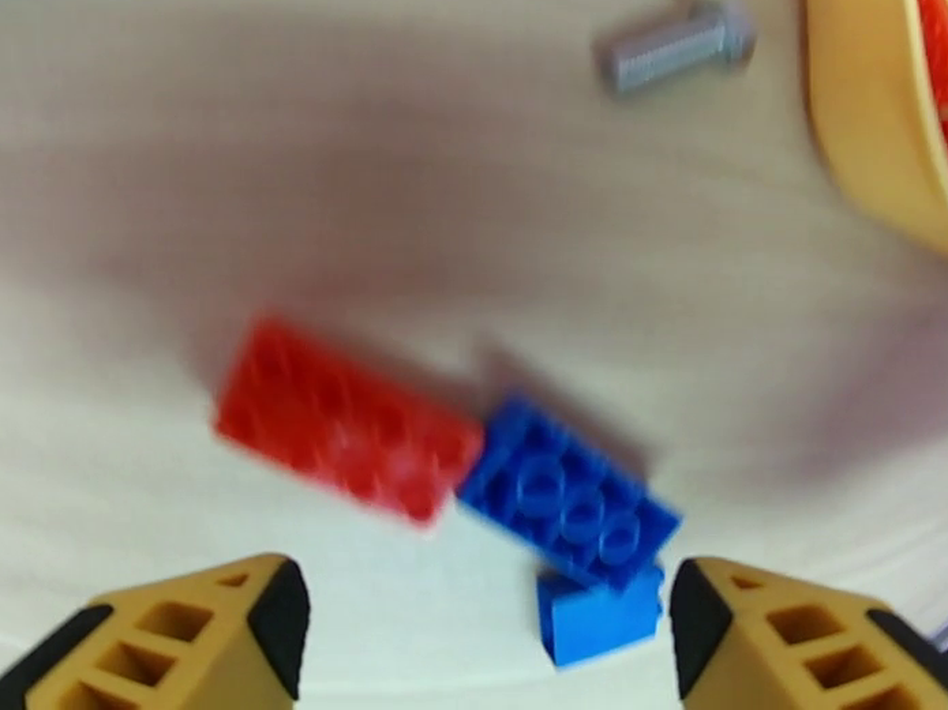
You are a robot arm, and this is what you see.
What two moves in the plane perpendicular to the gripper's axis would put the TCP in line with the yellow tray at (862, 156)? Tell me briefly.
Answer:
Shift it 5 in right and 2 in up.
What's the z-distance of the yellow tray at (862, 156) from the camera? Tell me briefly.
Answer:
6 in or so.
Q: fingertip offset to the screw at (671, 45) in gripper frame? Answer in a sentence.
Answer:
The move is 2 in right, 3 in up and 4 in forward.
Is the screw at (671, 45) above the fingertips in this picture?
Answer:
Yes.
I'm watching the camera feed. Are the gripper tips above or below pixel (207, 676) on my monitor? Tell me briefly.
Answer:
In the camera image, the gripper tips are above pixel (207, 676).
